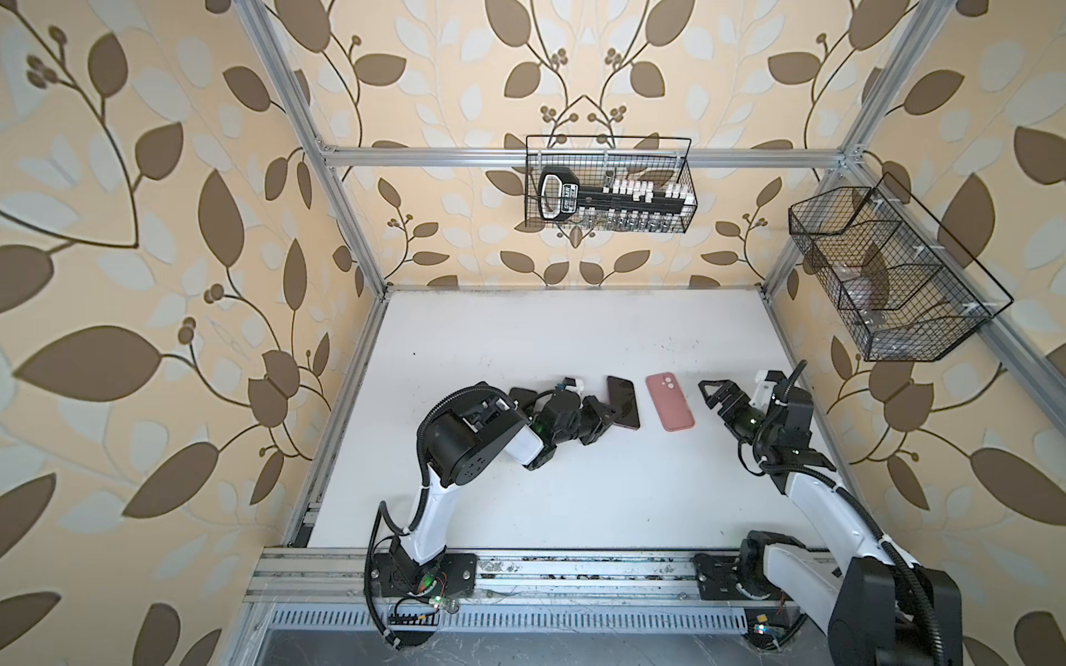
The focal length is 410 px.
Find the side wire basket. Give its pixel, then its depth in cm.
(853, 239), 87.8 cm
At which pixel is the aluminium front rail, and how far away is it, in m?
(281, 580), 0.760 m
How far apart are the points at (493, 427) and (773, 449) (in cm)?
44.4
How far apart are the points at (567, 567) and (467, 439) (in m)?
0.404
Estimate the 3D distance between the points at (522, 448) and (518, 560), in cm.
26.3
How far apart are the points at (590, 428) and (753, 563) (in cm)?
35.6
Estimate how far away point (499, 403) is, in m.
0.619
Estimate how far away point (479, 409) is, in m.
0.607
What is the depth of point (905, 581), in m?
0.432
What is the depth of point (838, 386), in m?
0.973
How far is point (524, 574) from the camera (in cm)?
76.8
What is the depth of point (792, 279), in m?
1.170
